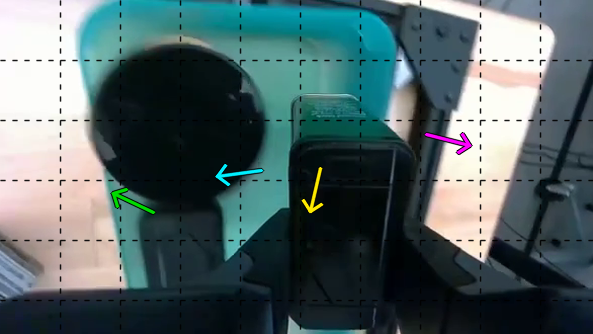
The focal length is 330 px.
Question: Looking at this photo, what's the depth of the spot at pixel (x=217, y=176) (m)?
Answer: 0.104 meters

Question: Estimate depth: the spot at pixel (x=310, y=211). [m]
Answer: 0.081 meters

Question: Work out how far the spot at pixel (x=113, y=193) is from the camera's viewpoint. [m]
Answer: 0.189 meters

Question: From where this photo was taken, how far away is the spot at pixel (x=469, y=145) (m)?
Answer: 0.274 meters

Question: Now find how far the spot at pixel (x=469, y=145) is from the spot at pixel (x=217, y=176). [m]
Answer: 0.243 meters

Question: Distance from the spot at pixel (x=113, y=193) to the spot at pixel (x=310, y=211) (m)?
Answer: 0.152 meters

